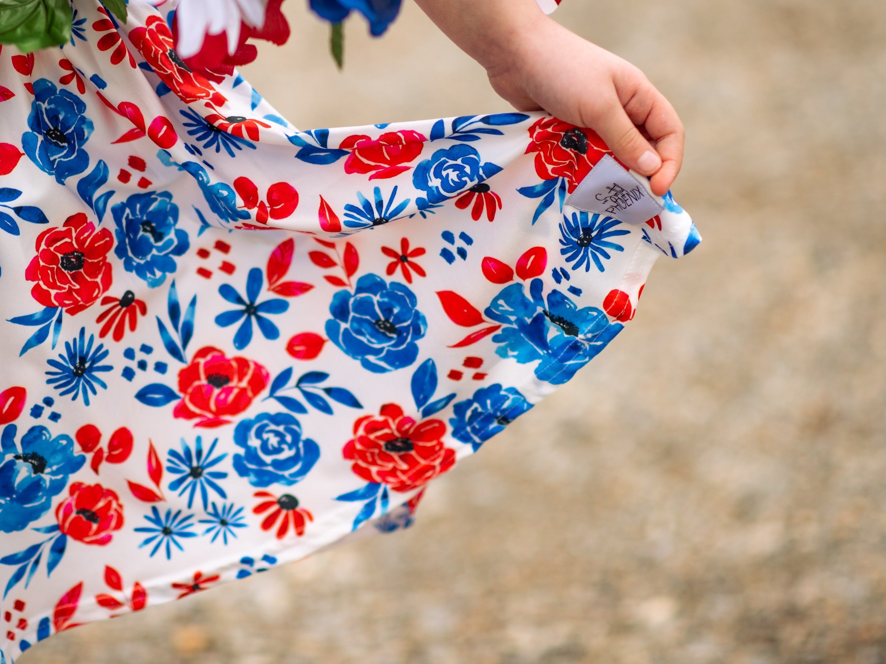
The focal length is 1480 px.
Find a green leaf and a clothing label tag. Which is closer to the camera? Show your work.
Green leaf: at (17, 17), depth ~ 62.0 cm
Clothing label tag: at (616, 193), depth ~ 71.2 cm
Comparison: 62.0 < 71.2
Answer: green leaf
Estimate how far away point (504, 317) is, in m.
0.763
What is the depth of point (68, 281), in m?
0.725
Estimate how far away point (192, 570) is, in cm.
78.9
